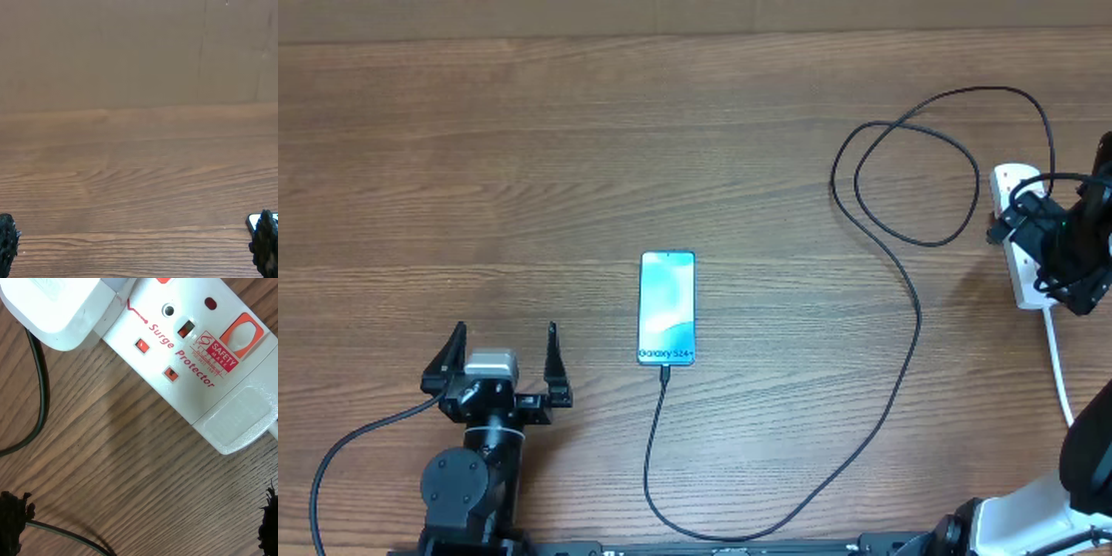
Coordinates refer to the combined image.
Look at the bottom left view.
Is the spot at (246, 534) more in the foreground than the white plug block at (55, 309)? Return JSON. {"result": false}
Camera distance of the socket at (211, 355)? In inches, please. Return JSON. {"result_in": 5.1}
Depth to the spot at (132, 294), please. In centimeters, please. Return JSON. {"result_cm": 12.9}
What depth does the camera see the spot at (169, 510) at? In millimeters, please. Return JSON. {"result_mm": 195}
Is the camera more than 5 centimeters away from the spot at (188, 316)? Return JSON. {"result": true}
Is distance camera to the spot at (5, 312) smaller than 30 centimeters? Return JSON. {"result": true}
